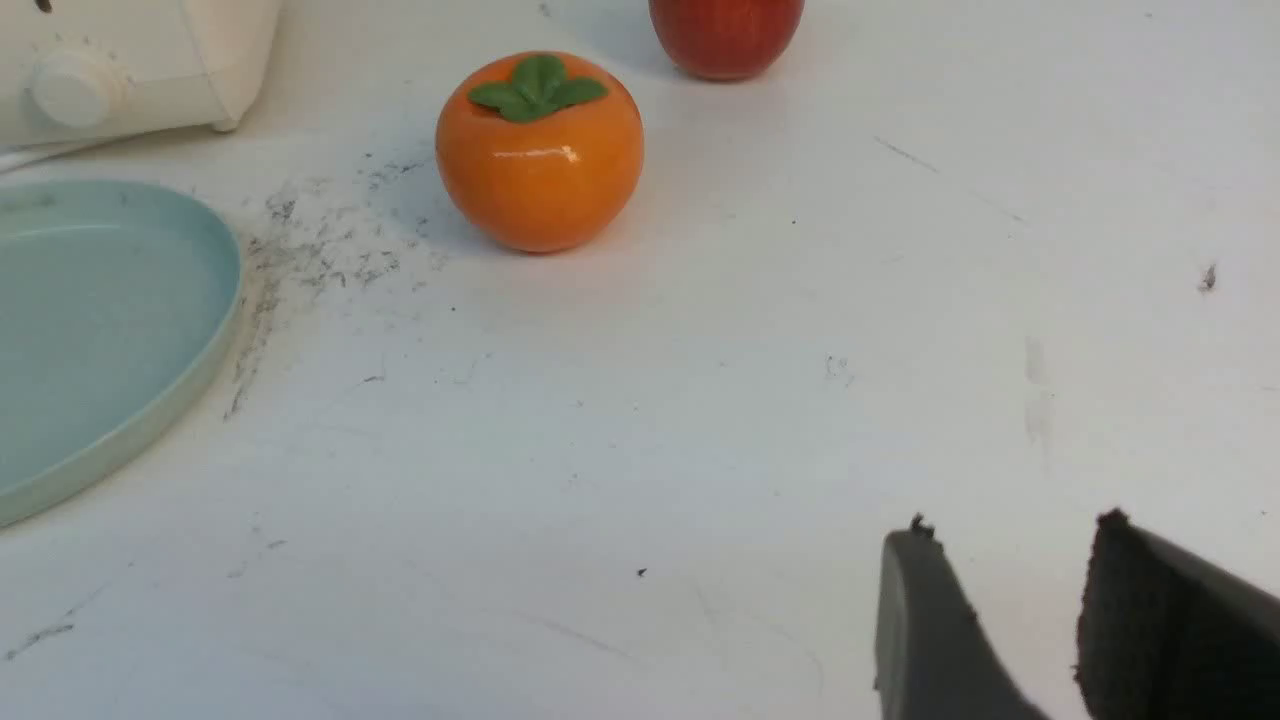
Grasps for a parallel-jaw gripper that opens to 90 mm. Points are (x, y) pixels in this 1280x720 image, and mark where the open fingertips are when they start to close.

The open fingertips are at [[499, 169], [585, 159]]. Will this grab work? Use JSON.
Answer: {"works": false, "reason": "too_narrow"}

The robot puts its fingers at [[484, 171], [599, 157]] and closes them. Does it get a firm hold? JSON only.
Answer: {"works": false, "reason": "too_narrow"}

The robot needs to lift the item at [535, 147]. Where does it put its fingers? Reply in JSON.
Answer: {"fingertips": [[427, 176], [654, 151]]}

